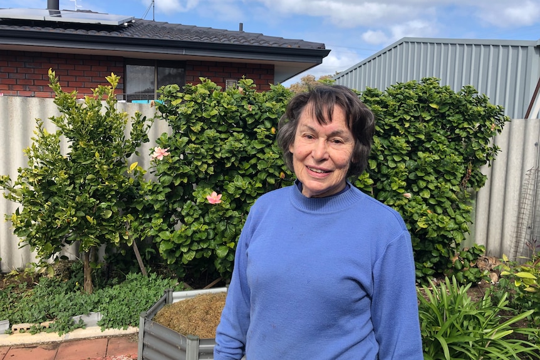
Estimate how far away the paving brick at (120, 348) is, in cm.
314.5
